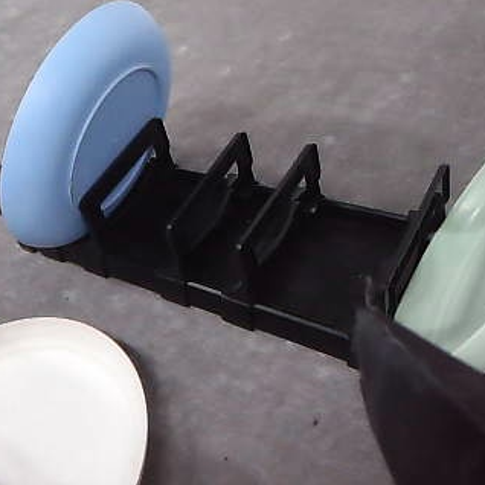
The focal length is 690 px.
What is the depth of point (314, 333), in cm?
42.8
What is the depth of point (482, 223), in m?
0.42
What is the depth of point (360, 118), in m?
0.59
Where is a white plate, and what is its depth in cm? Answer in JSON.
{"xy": [29, 447], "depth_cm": 44.5}
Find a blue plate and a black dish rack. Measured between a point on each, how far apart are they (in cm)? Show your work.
Blue plate: at (101, 84), depth ~ 46.0 cm
Black dish rack: at (284, 260), depth ~ 48.9 cm
Gap in the image plane ~ 17.6 cm
Depth gap = 48.9 - 46.0 = 2.9 cm
Straight-line distance = sqrt(gap in the image plane**2 + depth gap**2) = sqrt(17.6**2 + 2.9**2) = 17.8 cm
